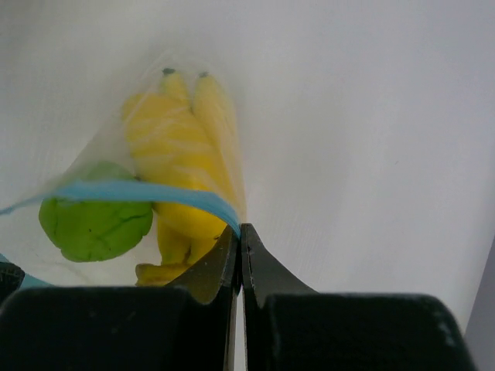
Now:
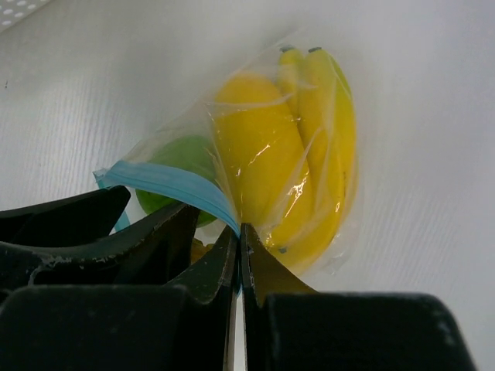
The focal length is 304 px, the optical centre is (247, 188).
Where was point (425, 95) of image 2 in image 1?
[296, 113]
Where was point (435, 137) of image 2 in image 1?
[304, 144]
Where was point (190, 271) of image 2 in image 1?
on the gripper
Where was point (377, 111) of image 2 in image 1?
[262, 124]
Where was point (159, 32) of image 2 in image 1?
[72, 48]
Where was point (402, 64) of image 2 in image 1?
[278, 89]
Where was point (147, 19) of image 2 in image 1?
[59, 35]
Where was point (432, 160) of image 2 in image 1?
[304, 161]
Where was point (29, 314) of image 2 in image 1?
on the gripper
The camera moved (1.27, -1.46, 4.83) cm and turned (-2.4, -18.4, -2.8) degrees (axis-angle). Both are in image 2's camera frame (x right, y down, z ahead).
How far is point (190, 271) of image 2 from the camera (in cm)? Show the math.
Match in image 1: it moves with the camera, so can't triangulate
Depth ≈ 8.8 cm
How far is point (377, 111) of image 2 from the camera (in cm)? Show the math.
Match in image 1: (262, 124)
Lens distortion: small
With the camera's turn undone = (262, 124) rotated by (2.4, 18.4, 2.8) degrees = (370, 109)
Parallax in x = 370 − 377 = -7 px, too small to triangulate
Depth ≈ 25.1 cm
